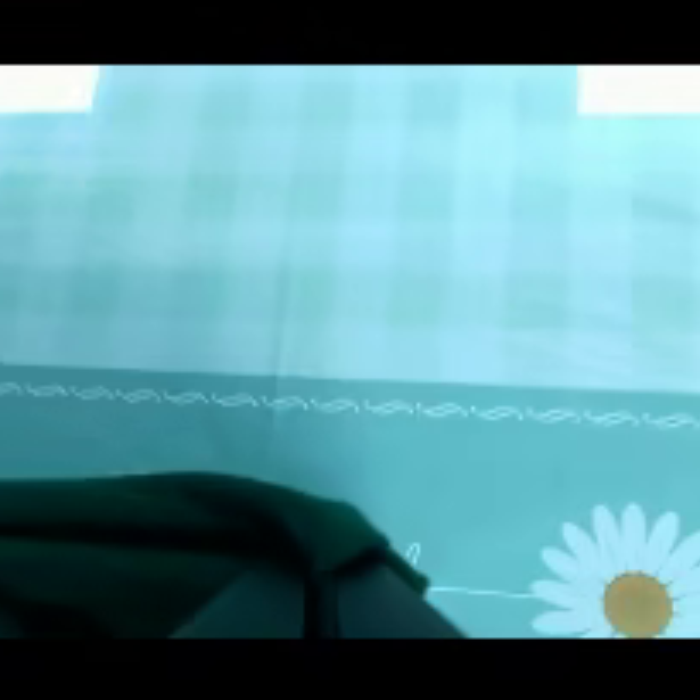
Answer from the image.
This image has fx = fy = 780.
Which of the point at (x=510, y=493) and the point at (x=302, y=128) is the camera farther from? Tell me briefly.
I'd go with the point at (x=302, y=128).
Give the depth of the point at (x=503, y=233) relative to the camera. Tell me briefly.
Roughly 56.4 cm.
Give the 3D distance separating the point at (x=503, y=233) and the point at (x=445, y=285). Tell me briefly.
It comes to 5.5 cm.
Determine whether the point at (x=356, y=145) is located at a distance greater than 80 cm from the camera.
no
Using depth, how far is the point at (x=319, y=134) from the point at (x=302, y=128)? Tell me briefly.
Around 1.5 cm.
I'd like the distance from the camera to the point at (x=445, y=285). Tell me briefly.
About 55.7 cm from the camera.
